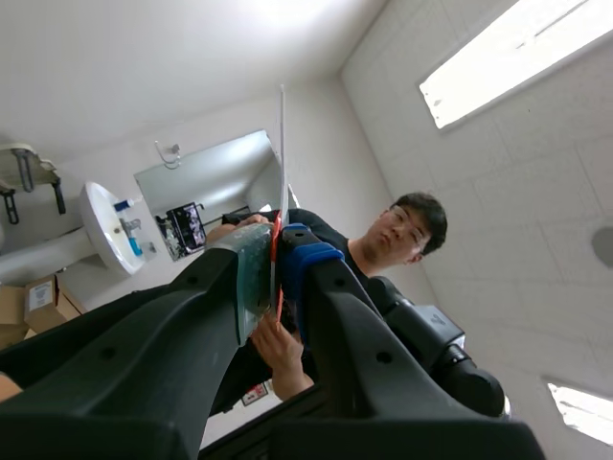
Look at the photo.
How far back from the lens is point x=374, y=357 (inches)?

2.6 inches

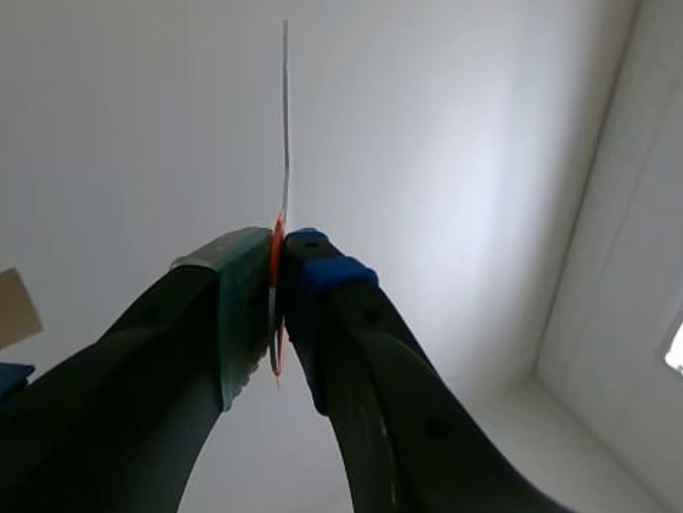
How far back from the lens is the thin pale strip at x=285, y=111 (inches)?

44.8 inches

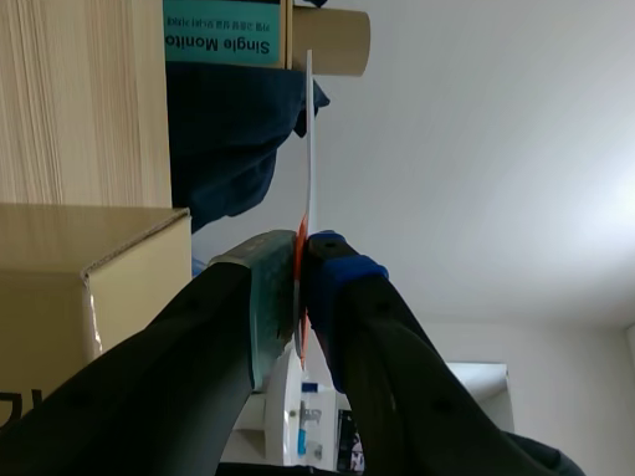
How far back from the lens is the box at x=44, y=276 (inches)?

5.8 inches

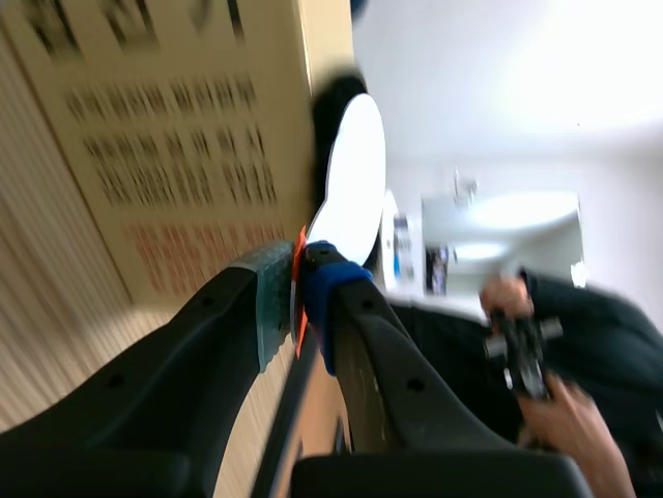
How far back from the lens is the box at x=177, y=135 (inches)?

5.5 inches

